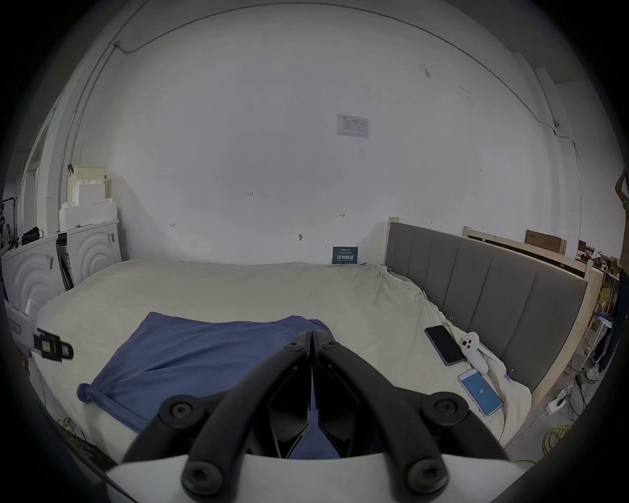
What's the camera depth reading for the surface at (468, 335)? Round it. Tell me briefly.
Roughly 37 cm.
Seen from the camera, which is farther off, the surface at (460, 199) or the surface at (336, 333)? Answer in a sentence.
The surface at (460, 199) is the more distant one.
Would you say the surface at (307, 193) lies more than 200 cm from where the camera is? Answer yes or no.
No
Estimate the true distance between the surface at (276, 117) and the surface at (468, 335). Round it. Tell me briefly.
~148 cm
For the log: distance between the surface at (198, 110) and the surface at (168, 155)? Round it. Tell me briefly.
About 41 cm.
